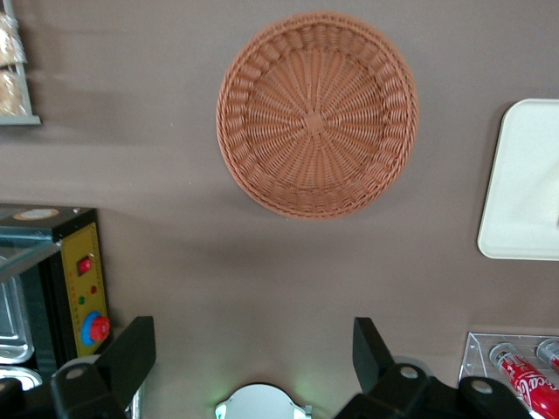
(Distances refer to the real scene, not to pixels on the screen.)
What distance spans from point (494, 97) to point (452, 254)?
26.7 cm

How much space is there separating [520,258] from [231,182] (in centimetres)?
52.5

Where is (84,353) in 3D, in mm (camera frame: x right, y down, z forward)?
(-338, 239, 575)

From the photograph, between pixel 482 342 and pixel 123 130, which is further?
pixel 482 342

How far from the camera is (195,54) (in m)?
0.523

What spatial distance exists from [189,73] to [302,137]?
20.5cm

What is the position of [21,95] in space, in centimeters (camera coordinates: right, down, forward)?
(-41.1, -18.7, 53.2)

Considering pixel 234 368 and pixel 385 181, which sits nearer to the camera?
pixel 385 181

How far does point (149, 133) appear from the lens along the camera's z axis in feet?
1.835

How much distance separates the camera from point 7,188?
59.3 cm

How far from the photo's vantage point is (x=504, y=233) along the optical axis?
0.585 meters

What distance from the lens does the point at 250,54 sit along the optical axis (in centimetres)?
47.0

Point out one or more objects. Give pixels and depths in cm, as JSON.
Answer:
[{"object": "yellow panel", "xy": [83, 278], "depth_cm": 56.5}, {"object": "tray", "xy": [524, 191], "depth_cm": 56.3}, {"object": "basket", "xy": [316, 113], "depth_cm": 52.7}]

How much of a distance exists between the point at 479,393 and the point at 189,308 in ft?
2.025

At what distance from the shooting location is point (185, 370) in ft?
2.268

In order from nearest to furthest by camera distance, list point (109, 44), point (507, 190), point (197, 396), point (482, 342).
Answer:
point (109, 44) < point (507, 190) < point (482, 342) < point (197, 396)

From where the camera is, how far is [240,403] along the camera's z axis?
654mm

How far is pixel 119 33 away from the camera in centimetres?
51.9
